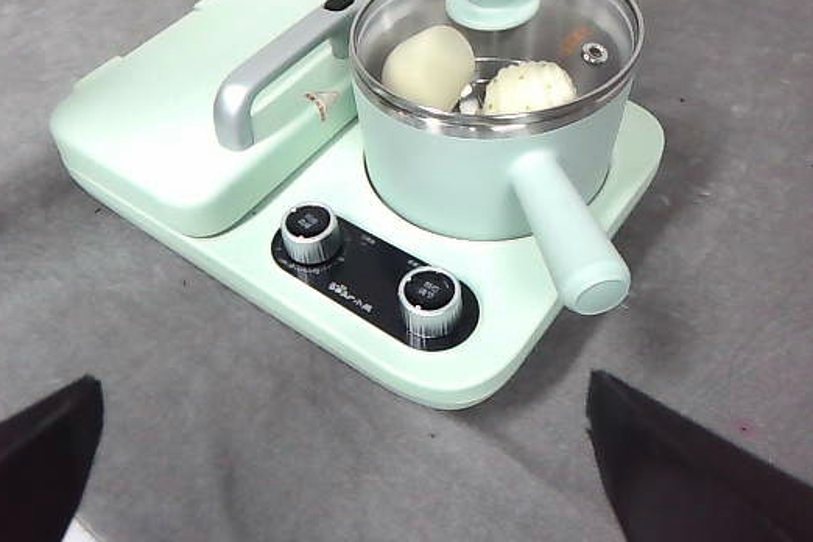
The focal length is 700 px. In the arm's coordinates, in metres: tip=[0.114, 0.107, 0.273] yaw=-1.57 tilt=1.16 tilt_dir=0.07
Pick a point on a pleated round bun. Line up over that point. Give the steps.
Pleated round bun: pixel (530, 89)
Where the gripper would land: below the picture
Gap right in the picture ≈ 0.082 m
Gap up in the picture ≈ 0.261 m
Picture right, in the arm's axes = (cos(yaw), sin(yaw)) = (cos(-1.57), sin(-1.57)) = (0.001, -1.000)
Picture up, in the arm's axes = (-sin(yaw), cos(yaw)) = (1.000, 0.001)
Move = gap right × picture right + gap up × picture up = 0.082 × (0.001, -1.000) + 0.261 × (1.000, 0.001) = (0.261, -0.082) m
New position = tip + move = (0.114, 0.107) + (0.261, -0.082) = (0.375, 0.025) m
Length of the move = √(0.261² + (-0.082)²) = 0.274 m
Lined up before moving (within 0.02 m)? 0.274 ≥ 0.02, so no
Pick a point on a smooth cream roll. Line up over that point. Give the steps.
Smooth cream roll: pixel (429, 64)
Where the gripper would land: below the picture
Gap right in the picture ≈ 0.030 m
Gap up in the picture ≈ 0.298 m
Picture right, in the arm's axes = (cos(yaw), sin(yaw)) = (cos(-1.57), sin(-1.57)) = (0.001, -1.000)
Picture up, in the arm's axes = (-sin(yaw), cos(yaw)) = (1.000, 0.001)
Move = gap right × picture right + gap up × picture up = 0.030 × (0.001, -1.000) + 0.298 × (1.000, 0.001) = (0.298, -0.030) m
New position = tip + move = (0.114, 0.107) + (0.298, -0.030) = (0.412, 0.077) m
Length of the move = √(0.298² + (-0.030)²) = 0.300 m
Lined up before moving (within 0.02 m)? 0.300 ≥ 0.02, so no
